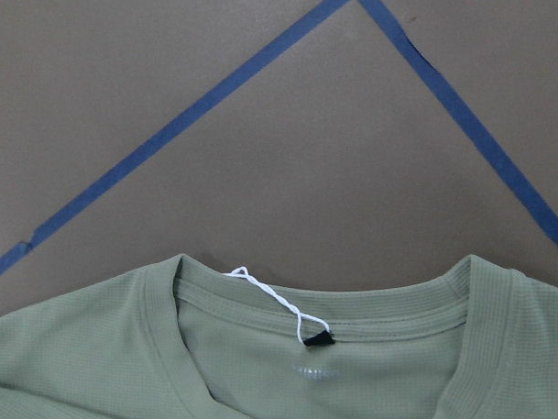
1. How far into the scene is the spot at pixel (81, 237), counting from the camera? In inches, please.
around 10.6 in
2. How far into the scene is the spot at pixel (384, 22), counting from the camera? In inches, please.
around 9.5 in
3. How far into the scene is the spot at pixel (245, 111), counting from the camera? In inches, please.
around 10.1 in
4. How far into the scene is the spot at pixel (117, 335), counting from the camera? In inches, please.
around 10.2 in
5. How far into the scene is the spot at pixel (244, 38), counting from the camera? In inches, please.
around 10.2 in
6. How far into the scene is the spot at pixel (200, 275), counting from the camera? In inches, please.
around 9.9 in
